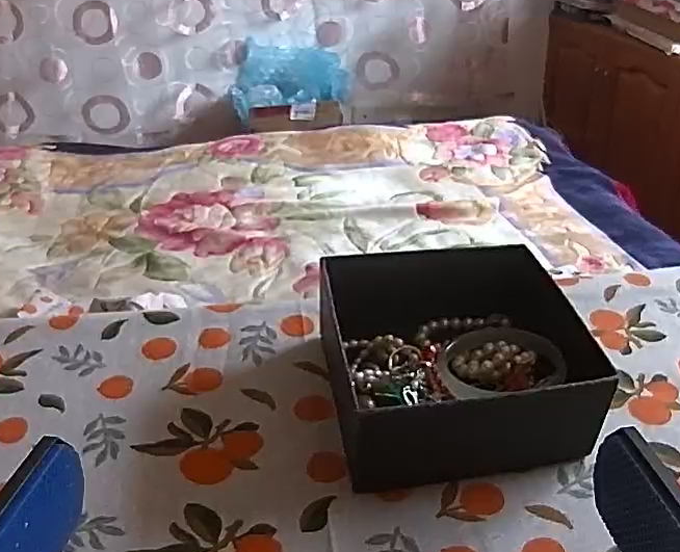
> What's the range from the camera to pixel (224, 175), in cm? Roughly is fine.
134 cm
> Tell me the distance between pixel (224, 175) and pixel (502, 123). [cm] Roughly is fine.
72 cm
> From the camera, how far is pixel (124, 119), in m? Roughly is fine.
2.05 m
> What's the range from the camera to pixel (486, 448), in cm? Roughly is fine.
29 cm
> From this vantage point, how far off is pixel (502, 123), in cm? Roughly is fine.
157 cm
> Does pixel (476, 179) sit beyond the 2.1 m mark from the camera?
No
